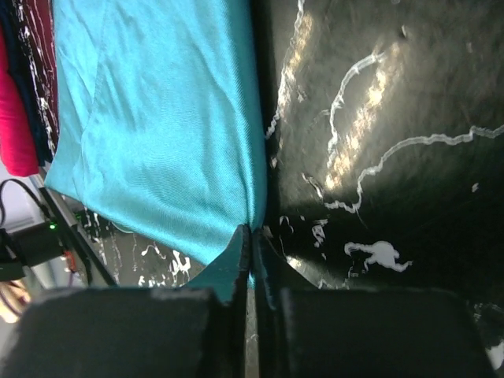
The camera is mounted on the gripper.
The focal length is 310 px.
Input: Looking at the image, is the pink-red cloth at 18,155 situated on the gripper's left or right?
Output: left
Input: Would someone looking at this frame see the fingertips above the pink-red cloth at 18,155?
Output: no
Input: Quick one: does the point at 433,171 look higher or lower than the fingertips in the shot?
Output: higher
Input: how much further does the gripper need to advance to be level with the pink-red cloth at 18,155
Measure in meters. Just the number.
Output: 0.226
